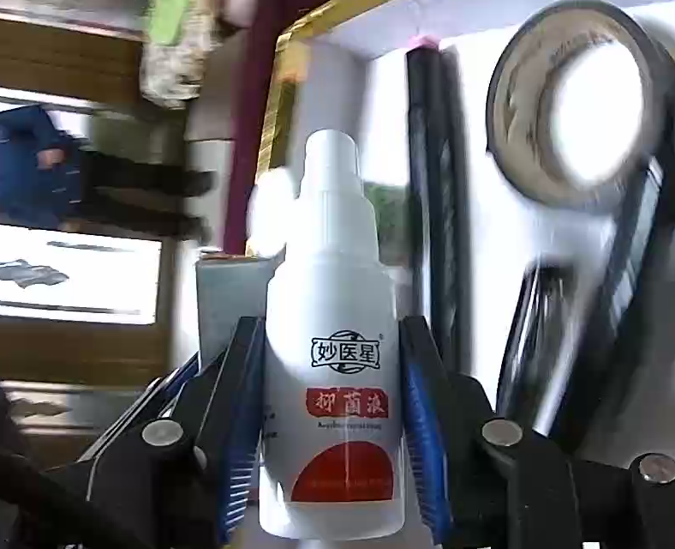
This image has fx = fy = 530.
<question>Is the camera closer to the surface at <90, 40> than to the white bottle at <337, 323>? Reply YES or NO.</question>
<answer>NO.</answer>
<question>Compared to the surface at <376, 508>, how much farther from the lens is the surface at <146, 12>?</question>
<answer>2.511 meters.</answer>
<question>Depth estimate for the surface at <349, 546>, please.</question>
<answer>0.214 meters.</answer>
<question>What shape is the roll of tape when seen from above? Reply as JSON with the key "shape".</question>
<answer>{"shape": "ring"}</answer>
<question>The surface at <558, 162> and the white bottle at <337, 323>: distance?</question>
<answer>0.077 meters.</answer>
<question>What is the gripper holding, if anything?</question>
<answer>A white spray bottle</answer>
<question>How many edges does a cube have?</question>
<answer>12 edges</answer>
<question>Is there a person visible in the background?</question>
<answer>Yes, a person can be seen in the background.</answer>
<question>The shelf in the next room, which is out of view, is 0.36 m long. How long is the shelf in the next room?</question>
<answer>The shelf in the next room is 0.36 m long.</answer>
